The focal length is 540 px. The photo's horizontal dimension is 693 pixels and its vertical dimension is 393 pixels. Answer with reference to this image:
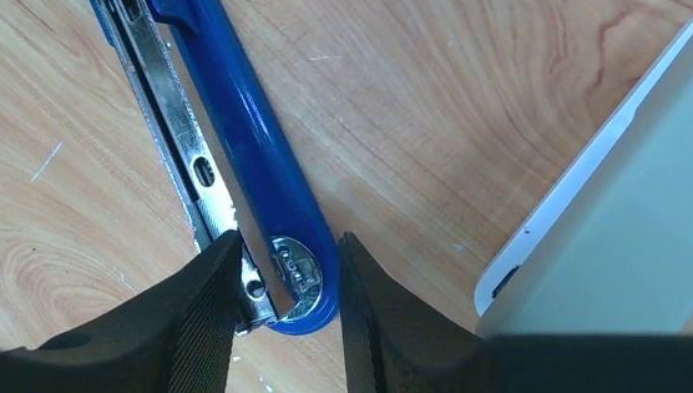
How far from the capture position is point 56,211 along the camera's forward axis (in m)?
0.204

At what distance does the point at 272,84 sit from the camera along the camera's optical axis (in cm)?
17.3

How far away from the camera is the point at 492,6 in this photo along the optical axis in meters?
0.153

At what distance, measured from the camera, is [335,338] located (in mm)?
183

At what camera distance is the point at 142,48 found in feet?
0.509

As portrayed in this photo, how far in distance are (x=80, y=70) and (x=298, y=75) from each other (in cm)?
8.6

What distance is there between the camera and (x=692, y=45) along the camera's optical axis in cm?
12.2

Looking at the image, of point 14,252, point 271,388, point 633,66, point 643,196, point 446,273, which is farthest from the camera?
point 14,252

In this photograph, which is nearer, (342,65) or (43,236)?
(342,65)

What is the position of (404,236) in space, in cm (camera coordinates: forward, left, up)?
(17.1, -1.8, -1.2)

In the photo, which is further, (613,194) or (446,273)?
(446,273)

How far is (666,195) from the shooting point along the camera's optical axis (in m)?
0.108

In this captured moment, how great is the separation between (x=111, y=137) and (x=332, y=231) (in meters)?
0.090

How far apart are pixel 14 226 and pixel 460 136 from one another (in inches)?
7.09

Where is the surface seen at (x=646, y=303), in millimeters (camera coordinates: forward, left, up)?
(108, -58, -21)

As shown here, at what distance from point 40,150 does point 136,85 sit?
72 mm

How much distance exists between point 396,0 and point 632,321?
0.343ft

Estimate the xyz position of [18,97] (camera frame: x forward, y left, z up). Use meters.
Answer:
(0.200, 0.129, 0.039)

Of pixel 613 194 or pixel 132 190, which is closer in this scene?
pixel 613 194

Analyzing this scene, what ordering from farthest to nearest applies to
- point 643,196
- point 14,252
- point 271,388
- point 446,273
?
1. point 14,252
2. point 271,388
3. point 446,273
4. point 643,196

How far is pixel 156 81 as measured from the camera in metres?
0.156

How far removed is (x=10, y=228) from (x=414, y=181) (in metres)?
0.167

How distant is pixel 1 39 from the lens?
197 mm
